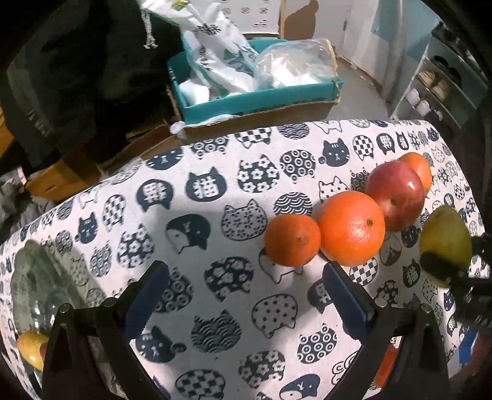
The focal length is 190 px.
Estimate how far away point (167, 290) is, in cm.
12.8
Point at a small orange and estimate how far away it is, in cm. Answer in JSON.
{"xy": [292, 236], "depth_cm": 12.9}
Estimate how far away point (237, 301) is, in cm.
13.8
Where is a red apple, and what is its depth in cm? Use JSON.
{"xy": [395, 186], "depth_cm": 13.1}
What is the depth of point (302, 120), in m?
0.380
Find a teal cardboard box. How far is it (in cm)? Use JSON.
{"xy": [270, 99], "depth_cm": 29.5}
